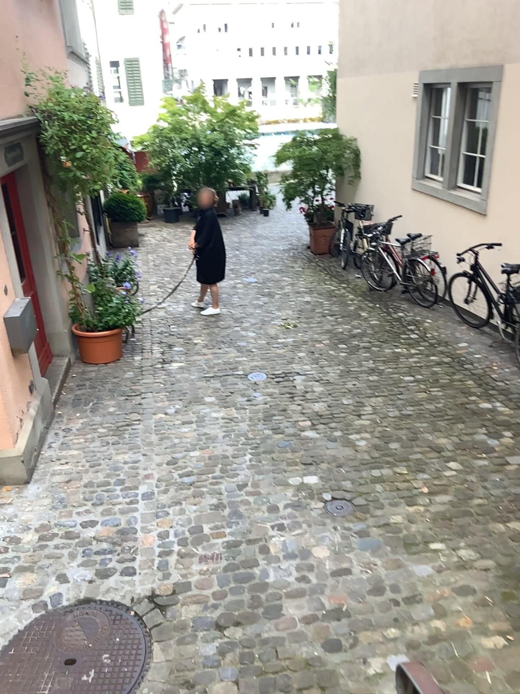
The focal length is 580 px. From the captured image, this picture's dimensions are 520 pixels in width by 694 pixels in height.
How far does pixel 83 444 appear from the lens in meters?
4.38

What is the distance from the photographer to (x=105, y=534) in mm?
3436

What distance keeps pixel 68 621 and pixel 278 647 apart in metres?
1.06

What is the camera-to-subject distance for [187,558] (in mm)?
3232

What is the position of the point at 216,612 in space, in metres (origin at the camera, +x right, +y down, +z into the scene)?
(-0.21, 1.36, 2.88)

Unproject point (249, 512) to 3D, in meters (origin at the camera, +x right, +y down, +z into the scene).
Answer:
(-0.06, 1.07, 3.58)

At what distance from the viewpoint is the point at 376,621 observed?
276 centimetres

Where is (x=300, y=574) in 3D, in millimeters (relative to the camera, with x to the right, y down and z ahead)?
(223, 1253, 3080)

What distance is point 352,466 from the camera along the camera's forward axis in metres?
4.03

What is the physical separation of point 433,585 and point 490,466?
4.17ft

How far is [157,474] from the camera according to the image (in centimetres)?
400

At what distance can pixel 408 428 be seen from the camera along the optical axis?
451 centimetres

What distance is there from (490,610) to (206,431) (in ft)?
7.88

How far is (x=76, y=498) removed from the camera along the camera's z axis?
147 inches

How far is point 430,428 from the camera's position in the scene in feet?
14.7

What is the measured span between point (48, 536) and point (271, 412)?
6.66 feet

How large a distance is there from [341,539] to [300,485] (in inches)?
22.7
